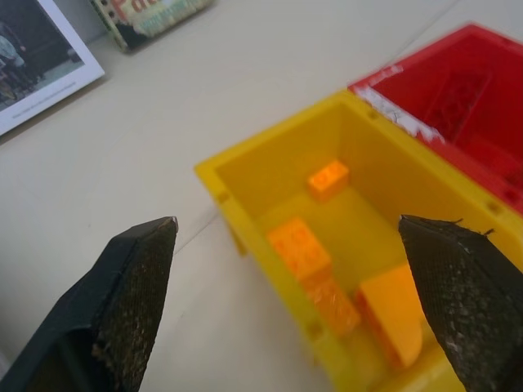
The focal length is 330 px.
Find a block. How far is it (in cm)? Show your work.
Location: (325, 183)
Endpoints: (311, 193), (346, 167)
Size in the image = √((346 − 311)² + (193 − 167)²) = 44 px
Physical size ≈ 3.4 cm
Depth = focal length × physical size ÷ size in the image = 330 × 3.4 ÷ 44 = 25.5 cm
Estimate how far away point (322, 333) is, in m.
0.142
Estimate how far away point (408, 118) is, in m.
0.201
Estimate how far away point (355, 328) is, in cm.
20.5
